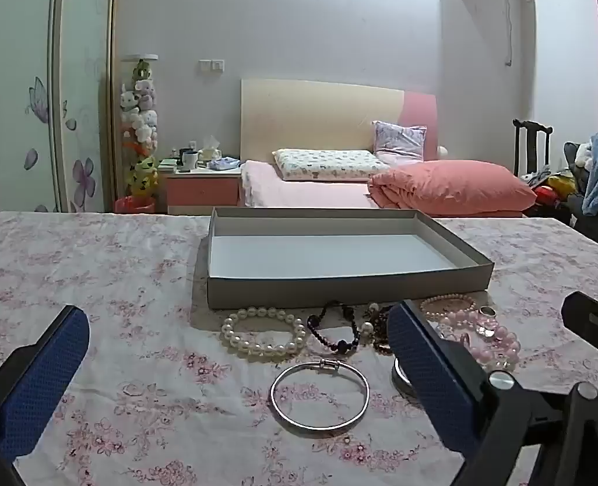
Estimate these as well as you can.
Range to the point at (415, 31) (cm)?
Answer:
Approximately 229.4 cm.
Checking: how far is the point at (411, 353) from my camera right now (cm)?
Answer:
Approximately 9.8 cm.
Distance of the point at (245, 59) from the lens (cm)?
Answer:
Approximately 213.5 cm.
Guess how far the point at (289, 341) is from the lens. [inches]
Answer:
Approximately 11.8 in.
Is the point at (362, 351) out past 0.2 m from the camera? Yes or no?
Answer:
Yes.
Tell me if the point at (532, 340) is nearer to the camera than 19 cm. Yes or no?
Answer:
No.
